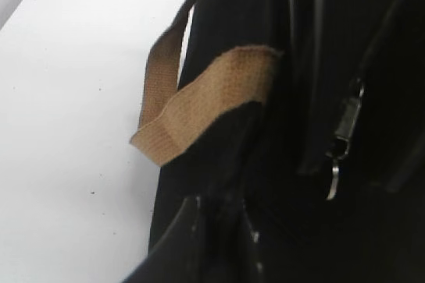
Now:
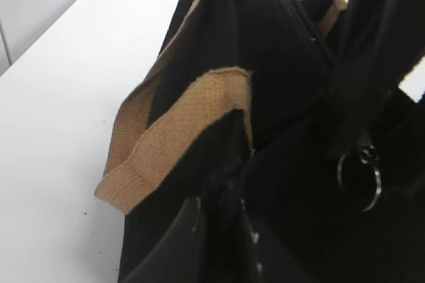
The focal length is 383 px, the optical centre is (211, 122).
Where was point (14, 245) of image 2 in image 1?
[17, 236]
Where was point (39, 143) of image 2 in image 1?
[29, 122]
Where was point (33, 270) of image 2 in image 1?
[40, 260]
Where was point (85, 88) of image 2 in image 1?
[71, 54]
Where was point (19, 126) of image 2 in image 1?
[5, 106]
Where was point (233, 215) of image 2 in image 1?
on the gripper
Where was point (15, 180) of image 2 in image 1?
[8, 165]
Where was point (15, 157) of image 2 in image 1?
[5, 141]
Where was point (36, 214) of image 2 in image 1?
[36, 198]
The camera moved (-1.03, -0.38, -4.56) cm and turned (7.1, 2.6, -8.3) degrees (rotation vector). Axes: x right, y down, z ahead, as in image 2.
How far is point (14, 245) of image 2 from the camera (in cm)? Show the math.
Match in image 1: (17, 236)
Lens distortion: small
Corrected for the turn = (17, 236) rotated by (-7.1, -2.6, 8.3) degrees = (-33, 260)
Disparity in x = -33 - 14 = -47 px
Pixels from centre = -33 - 211 = -244 px
Depth = (focal length * move right - pixels from centre * move ahead) / disparity = (383 * (-1.03) - (-244) * (-4.56)) / (-47) = (-394.49 - 1112.64) / (-47) = -1507.13 / (-47) = 32.1 cm
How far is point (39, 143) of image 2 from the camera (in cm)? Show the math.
Match in image 1: (29, 122)
Lens distortion: small
Corrected for the turn = (29, 122) rotated by (-7.1, -2.6, 8.3) degrees = (5, 142)
Disparity in x = 5 - 39 = -34 px
Pixels from centre = 5 - 211 = -206 px
Depth = (focal length * move right - pixels from centre * move ahead) / disparity = (383 * (-1.03) - (-206) * (-4.56)) / (-34) = (-394.49 - 939.36) / (-34) = -1333.85 / (-34) = 39.2 cm
